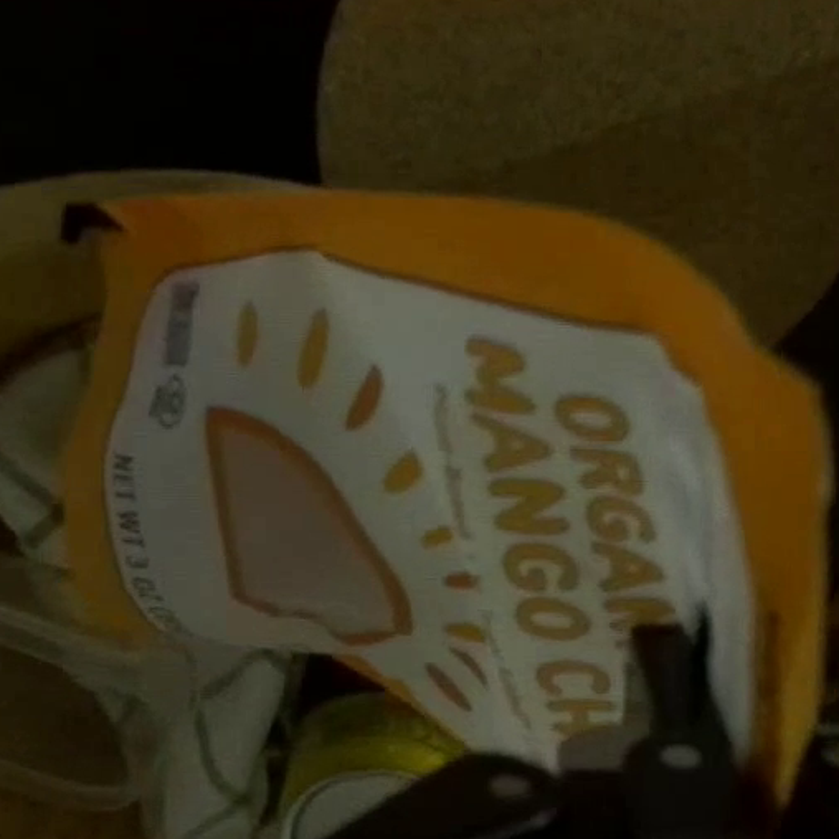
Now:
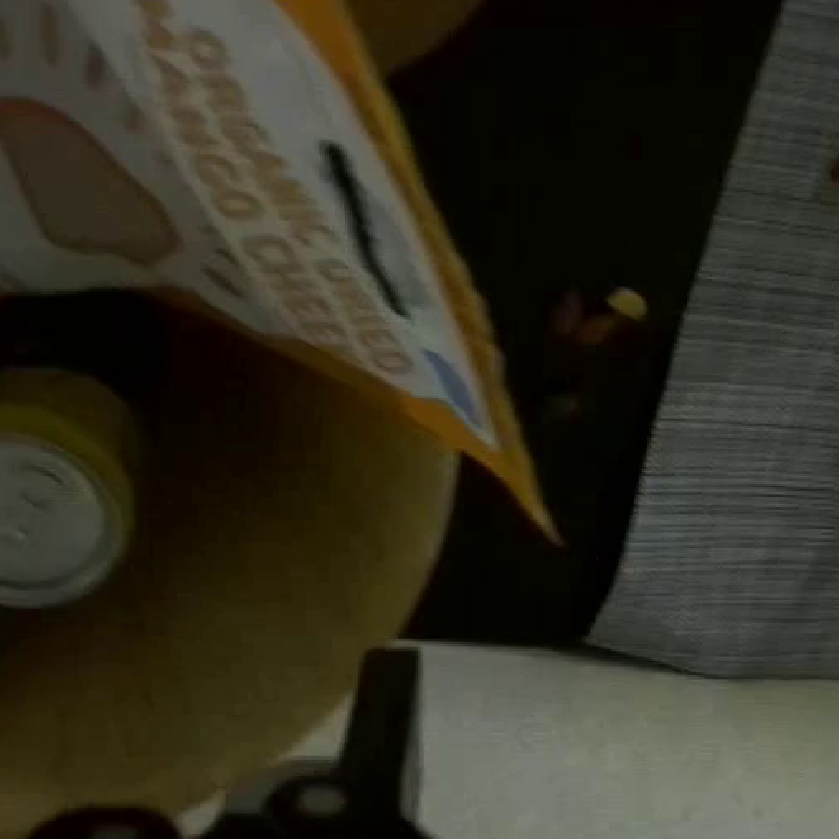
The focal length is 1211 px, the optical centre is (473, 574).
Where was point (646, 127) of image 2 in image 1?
out of view
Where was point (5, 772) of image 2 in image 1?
out of view
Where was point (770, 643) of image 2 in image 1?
out of view
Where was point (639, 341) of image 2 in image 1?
out of view
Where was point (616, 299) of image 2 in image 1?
out of view
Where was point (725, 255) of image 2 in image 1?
out of view
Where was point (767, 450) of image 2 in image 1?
out of view
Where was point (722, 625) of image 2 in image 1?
out of view
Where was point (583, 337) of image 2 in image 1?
out of view
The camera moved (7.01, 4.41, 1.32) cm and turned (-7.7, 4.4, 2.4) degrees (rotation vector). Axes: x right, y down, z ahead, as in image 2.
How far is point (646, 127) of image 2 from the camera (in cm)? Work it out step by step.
In image 1: out of view, so can't triangulate
Depth ≈ 43.3 cm
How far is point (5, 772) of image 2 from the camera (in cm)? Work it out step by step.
In image 1: out of view, so can't triangulate
Depth ≈ 40.4 cm
